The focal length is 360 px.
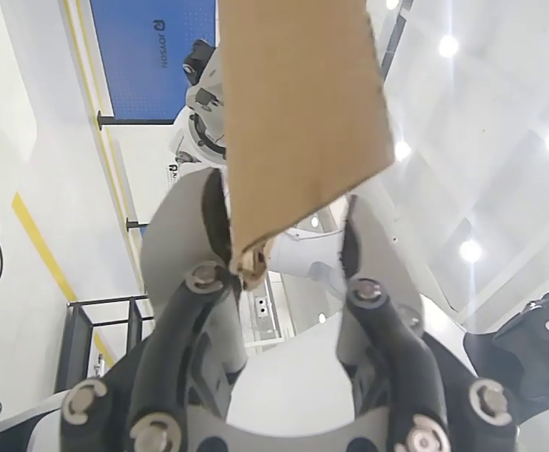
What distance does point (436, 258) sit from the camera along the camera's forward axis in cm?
458.7

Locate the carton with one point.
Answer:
(300, 32)

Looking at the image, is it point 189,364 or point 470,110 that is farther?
point 470,110

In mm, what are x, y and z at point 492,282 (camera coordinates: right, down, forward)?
(2479, 649, 3899)

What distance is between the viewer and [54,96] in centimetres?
225.4

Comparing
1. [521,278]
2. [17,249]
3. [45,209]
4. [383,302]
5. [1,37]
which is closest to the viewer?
[383,302]

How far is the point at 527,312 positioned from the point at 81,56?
126.95 inches

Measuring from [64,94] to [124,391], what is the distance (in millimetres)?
2899

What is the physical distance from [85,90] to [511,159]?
161.79 inches

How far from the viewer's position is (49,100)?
218.4cm

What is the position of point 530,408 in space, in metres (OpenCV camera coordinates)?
(0.370, 0.266, 0.491)

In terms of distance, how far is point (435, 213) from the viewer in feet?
14.902

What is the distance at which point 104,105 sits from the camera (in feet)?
10.208

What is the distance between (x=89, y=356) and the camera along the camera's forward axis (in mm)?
2358

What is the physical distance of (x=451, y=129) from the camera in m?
4.144

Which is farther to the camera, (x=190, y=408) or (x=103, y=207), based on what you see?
(x=103, y=207)

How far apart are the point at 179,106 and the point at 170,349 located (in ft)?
11.329

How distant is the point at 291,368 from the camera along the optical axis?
19.27 inches
